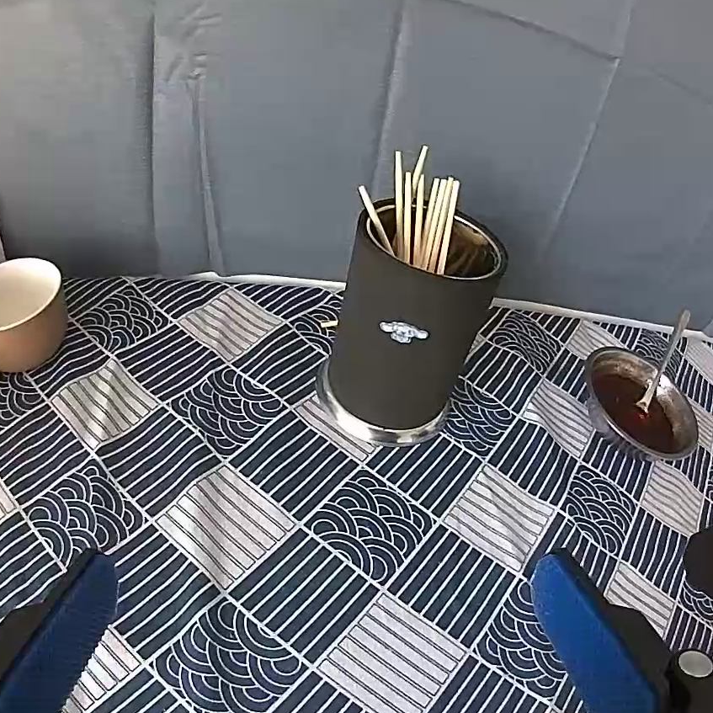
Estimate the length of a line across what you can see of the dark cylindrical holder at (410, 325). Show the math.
Physical size ~ 9.7 cm
Opposite edges: (341, 308), (471, 341)
Size in the image = sqrt((471 - 341)**2 + (341 - 308)**2) = 134 px
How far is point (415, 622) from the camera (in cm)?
32.5
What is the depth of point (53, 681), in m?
0.075
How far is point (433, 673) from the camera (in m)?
0.303
